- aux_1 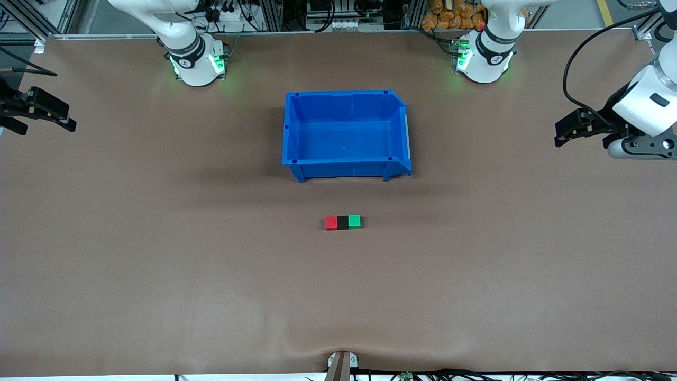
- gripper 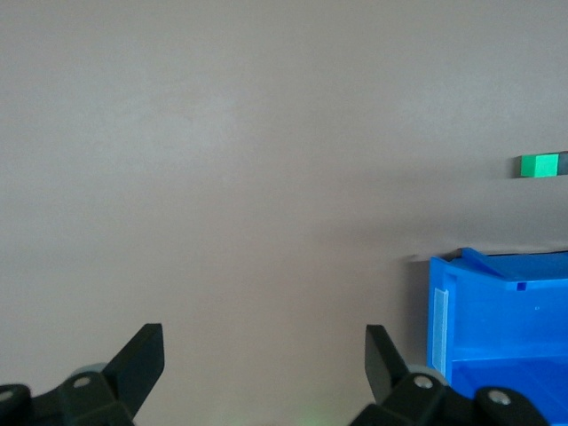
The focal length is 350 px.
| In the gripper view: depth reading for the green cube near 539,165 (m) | 0.546 |
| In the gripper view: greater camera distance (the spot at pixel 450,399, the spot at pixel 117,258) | spot at pixel 117,258 |
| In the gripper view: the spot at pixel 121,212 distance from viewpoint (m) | 0.601 |
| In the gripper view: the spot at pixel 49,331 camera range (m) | 0.647 |
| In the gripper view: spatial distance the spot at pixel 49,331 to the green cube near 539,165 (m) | 0.912 |
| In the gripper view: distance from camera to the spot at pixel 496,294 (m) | 0.614 |
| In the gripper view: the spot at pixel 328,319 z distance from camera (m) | 0.631 |
